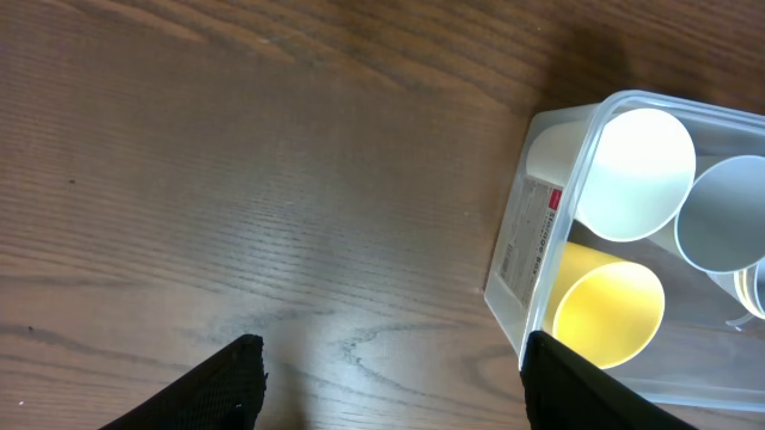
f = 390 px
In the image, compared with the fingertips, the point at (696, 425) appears lower.
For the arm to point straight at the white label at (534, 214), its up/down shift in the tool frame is 3.9 cm down.
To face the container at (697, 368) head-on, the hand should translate 31.3 cm to the right and 23.4 cm down.
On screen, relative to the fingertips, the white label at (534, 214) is higher.
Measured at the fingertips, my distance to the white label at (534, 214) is 19.2 cm.
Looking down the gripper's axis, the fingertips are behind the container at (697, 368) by 20.8 cm.
